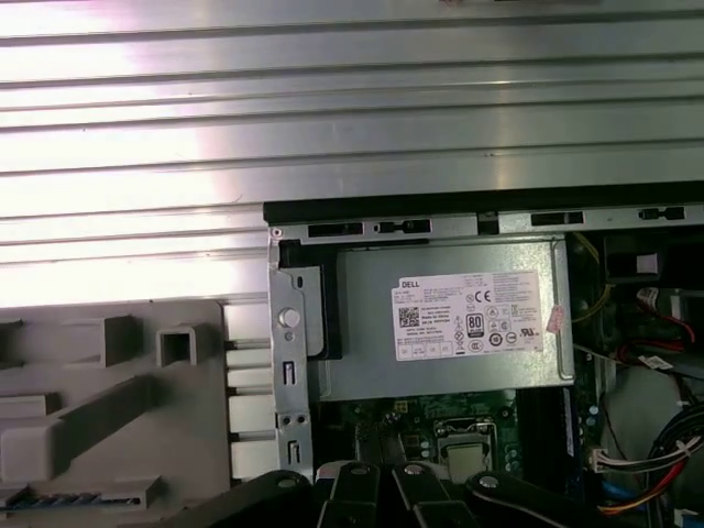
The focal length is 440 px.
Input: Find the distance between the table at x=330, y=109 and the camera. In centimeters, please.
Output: 38.7
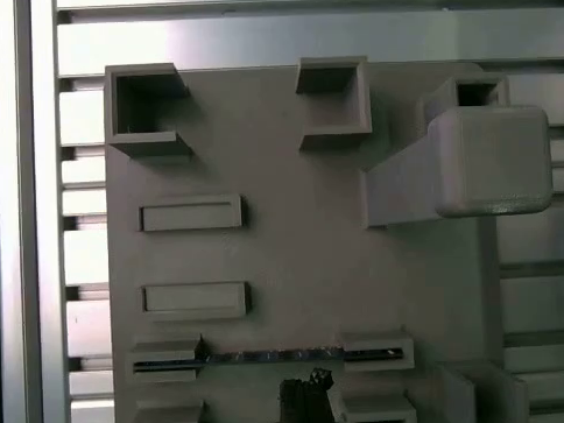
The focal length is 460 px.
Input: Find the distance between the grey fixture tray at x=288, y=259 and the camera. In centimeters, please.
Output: 25.4
